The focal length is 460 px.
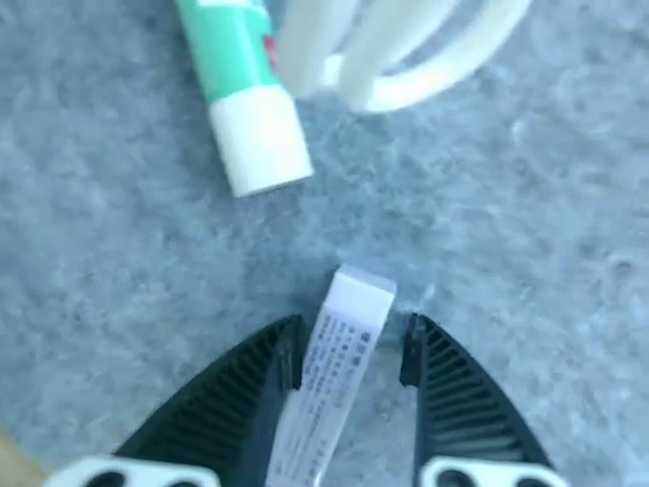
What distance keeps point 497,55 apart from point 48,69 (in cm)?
11.7

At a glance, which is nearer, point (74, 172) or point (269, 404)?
point (269, 404)

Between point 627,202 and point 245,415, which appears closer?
point 245,415

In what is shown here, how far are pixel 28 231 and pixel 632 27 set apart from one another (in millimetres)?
166

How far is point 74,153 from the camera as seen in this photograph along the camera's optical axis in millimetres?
125

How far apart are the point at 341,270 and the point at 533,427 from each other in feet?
0.225

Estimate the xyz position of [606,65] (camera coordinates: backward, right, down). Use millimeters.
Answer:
(-110, 65, -43)

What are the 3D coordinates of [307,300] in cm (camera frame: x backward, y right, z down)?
(-12.5, -0.8, 1.6)

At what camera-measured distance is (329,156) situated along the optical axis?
11.9cm

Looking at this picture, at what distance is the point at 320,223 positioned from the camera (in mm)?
122

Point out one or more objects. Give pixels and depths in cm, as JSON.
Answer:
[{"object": "white label", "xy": [339, 385], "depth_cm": 11.3}, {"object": "glue stick", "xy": [244, 91], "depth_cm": 10.2}]

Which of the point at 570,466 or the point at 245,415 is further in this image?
the point at 570,466

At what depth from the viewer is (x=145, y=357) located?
0.132 meters

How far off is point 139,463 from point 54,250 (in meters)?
0.081

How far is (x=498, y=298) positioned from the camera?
12.0 centimetres

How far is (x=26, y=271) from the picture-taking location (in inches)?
5.16

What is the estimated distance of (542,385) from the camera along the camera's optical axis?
122 millimetres

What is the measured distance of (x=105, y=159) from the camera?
4.90 inches
